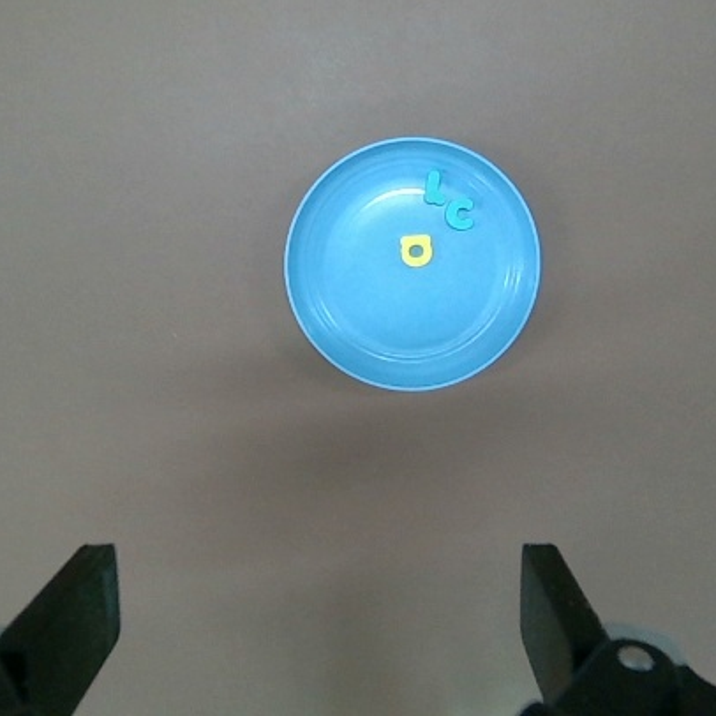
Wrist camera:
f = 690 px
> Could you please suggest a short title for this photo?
Letters on a blue plate
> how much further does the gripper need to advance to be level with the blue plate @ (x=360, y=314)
15.4 in
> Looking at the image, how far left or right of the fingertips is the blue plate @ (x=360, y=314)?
right: 0.2 in
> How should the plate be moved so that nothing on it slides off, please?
Please keep it level and move it slowly, holding it by the rim.
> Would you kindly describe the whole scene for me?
A round blue plate sits on a plain greyish-brown surface, holding two teal letter shapes that look like an L and a C, along with a yellow letter shape that has a hole in it. The dark fingers of a gripper are visible at the lower left and lower right. The rest of the surface is empty apart from soft shadows.
